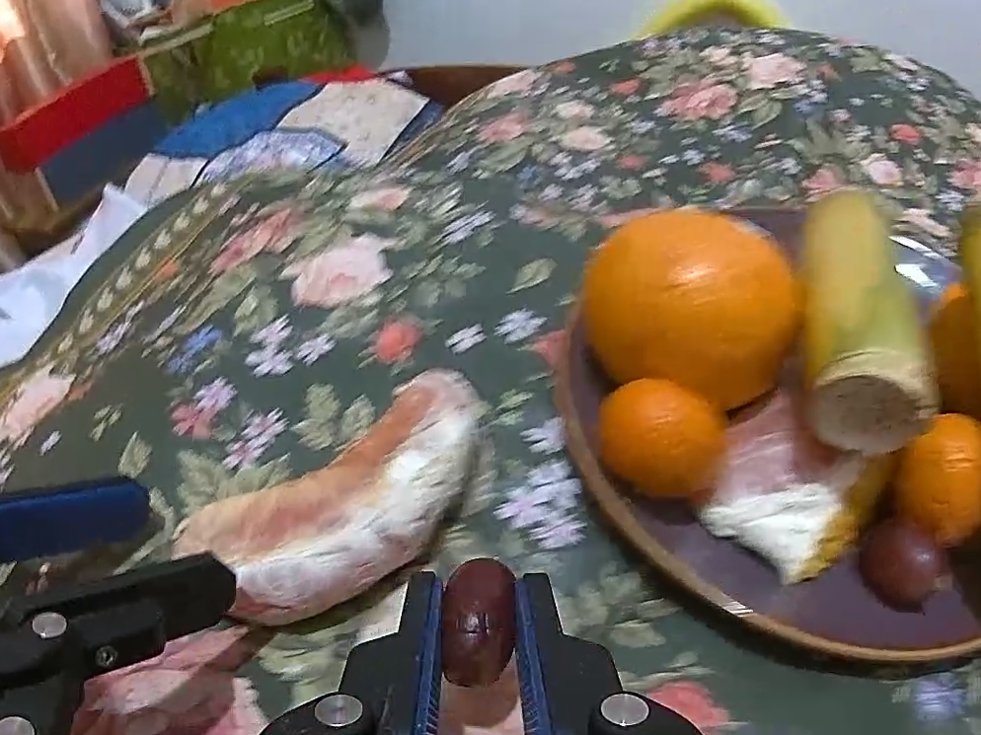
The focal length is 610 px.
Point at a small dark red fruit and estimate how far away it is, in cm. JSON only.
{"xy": [477, 622], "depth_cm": 10.6}
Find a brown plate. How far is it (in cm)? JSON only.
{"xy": [786, 631], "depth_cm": 12.1}
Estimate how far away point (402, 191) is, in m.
0.287
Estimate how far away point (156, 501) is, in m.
0.164
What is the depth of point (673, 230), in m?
0.157
